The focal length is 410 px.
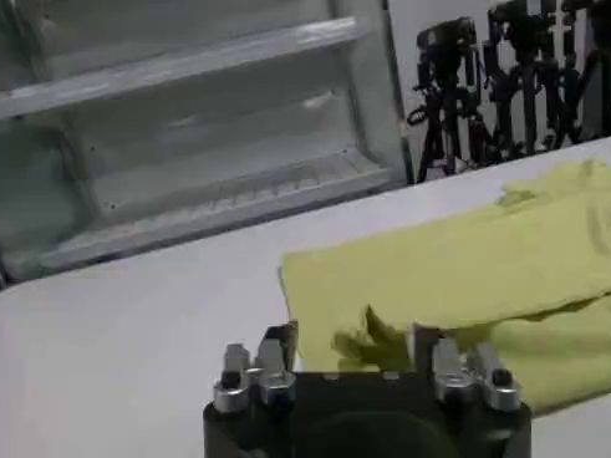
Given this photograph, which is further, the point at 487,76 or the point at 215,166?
the point at 215,166

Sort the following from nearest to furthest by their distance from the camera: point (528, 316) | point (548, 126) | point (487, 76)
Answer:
1. point (528, 316)
2. point (487, 76)
3. point (548, 126)

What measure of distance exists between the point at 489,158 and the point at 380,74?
1.275 feet

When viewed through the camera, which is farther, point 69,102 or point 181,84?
point 181,84

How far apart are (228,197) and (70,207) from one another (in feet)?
1.71

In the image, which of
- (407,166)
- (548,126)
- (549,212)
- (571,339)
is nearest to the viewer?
(571,339)

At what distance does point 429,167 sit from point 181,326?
111.8 centimetres

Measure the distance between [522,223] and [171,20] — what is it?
4.136 feet

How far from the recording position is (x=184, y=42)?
4.308 feet

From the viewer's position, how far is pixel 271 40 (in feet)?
3.17

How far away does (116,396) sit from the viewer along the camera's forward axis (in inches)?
11.73

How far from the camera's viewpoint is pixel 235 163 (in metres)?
1.39

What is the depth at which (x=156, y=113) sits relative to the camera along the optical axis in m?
1.32

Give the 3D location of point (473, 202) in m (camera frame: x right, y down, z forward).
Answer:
(0.211, -0.034, 0.504)

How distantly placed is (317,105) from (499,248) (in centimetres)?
108.6

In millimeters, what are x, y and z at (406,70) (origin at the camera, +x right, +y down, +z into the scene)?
(375, -587, 1506)

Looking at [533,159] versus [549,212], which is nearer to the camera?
[549,212]

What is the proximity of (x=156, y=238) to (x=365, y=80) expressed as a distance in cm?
68.6

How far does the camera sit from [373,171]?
3.570 feet

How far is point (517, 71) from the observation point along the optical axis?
3.931ft

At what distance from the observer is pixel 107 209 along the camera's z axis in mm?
1374

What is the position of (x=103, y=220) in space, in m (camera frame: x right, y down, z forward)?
(-0.605, -0.024, 1.268)

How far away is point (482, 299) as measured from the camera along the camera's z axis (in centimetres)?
30.2
